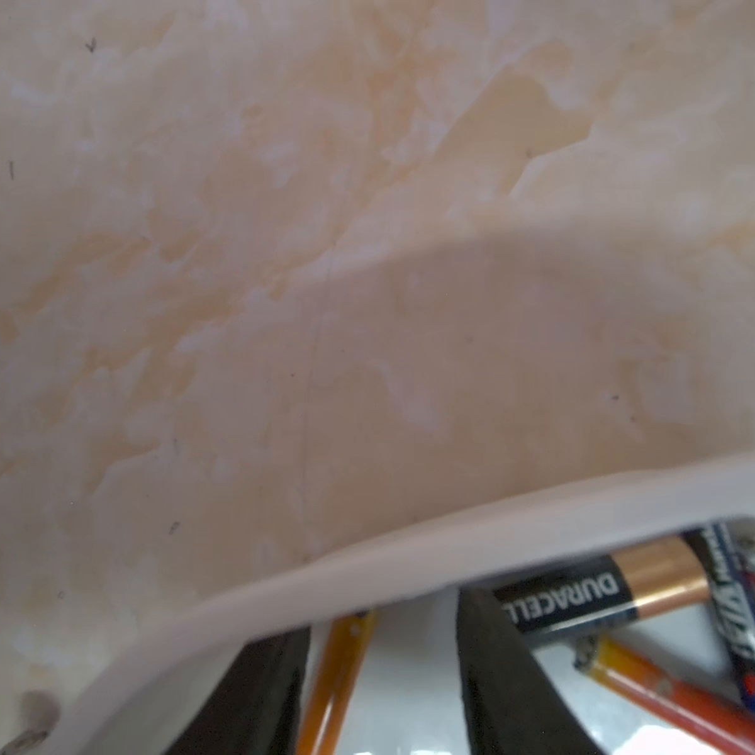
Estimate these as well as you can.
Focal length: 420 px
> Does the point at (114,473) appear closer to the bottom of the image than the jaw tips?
no
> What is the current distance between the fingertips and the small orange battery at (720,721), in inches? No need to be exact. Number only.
3
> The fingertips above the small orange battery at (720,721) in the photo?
yes
